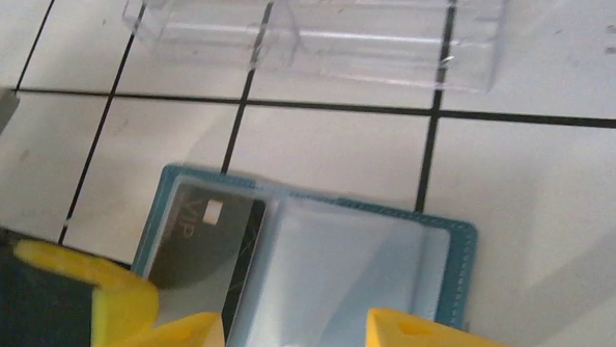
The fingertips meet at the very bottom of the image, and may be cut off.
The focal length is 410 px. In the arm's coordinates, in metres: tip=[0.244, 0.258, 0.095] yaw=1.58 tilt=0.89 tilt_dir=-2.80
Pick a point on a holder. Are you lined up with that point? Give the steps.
Holder: pixel (455, 251)
Where the gripper would land if it went straight down: (369, 335)
Gap right in the image: about 0.037 m
Gap up in the image: about 0.030 m
Image right, in the arm's axes = (cos(yaw), sin(yaw)) = (cos(1.58), sin(1.58)) = (-0.009, 1.000)
Image up, in the arm's axes = (-sin(yaw), cos(yaw)) = (-1.000, -0.009)
Move = gap right * image right + gap up * image up = 0.037 * (-0.009, 1.000) + 0.030 * (-1.000, -0.009) = (-0.030, 0.037) m
Goal = tip + move = (0.244, 0.258) + (-0.030, 0.037) = (0.214, 0.295) m
Length of the move = sqrt((-0.030)^2 + 0.037^2) = 0.048 m
Lined up (within 0.02 m)? 0.048 >= 0.02, so no
